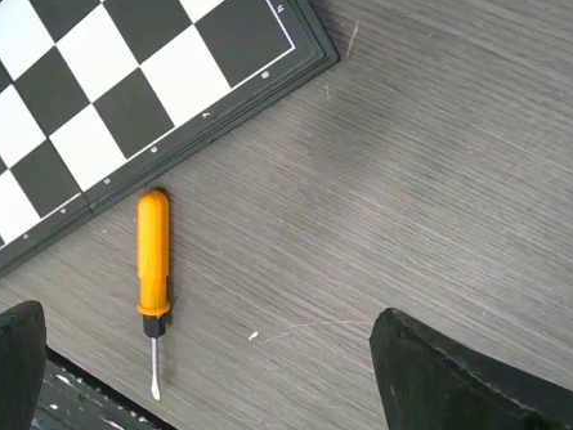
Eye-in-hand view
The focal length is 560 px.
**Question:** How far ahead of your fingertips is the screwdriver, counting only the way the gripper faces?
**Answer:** 4.2 inches.

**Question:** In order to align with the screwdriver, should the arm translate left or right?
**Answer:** Left.

